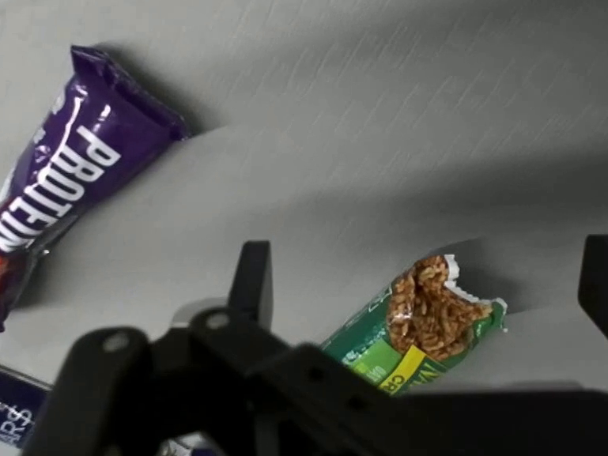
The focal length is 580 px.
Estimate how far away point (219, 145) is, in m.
0.224
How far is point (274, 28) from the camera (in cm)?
20.3
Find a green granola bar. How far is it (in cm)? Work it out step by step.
Pixel: (365, 348)
Endpoints: (385, 288), (448, 371)
Size in the image = √((448 - 385)² + (371 - 288)²) = 104 px
Real size ≈ 4.3 cm
Depth = focal length · real size / size in the image = 580 · 4.3 / 104 = 24.0 cm
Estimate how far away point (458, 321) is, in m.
0.233
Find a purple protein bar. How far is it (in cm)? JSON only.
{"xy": [52, 183], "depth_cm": 20.5}
